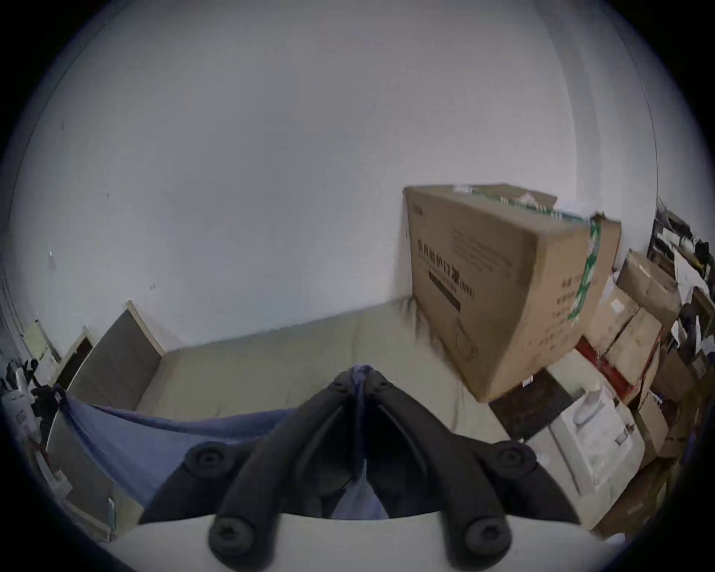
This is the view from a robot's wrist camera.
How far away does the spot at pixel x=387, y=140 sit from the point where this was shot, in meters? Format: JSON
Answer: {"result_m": 0.640}
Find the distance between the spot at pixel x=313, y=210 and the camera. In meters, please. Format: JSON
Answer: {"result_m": 0.739}
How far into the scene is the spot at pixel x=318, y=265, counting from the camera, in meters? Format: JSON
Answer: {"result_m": 0.849}
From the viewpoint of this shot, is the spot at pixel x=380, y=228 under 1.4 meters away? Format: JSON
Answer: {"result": true}
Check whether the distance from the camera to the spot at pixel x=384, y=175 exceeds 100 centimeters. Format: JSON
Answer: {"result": false}
